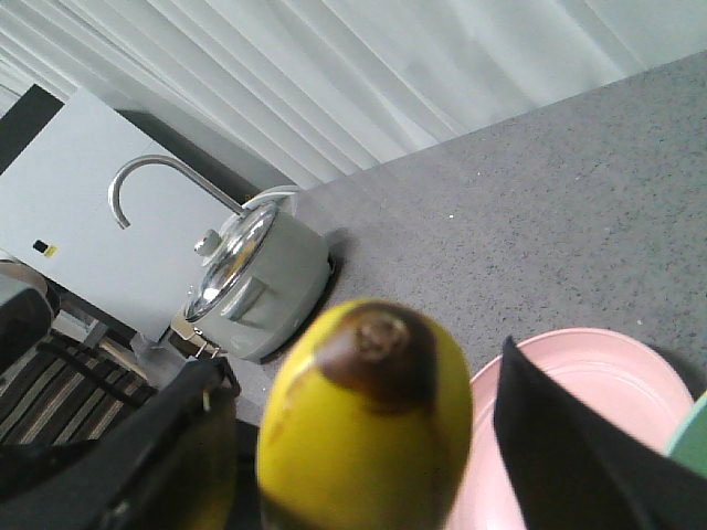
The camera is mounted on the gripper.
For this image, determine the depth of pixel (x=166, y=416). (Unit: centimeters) I'd estimate 8.9 centimeters.
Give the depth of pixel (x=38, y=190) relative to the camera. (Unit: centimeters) The camera is 160.0 centimeters from pixel (x=38, y=190).
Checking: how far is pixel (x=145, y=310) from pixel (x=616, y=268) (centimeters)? I'd say 155.1 centimeters.
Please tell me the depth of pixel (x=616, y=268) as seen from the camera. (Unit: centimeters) Close to 42.4 centimeters.
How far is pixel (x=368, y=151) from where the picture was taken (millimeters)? About 1054 millimeters.
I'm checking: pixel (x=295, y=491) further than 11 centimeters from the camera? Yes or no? no
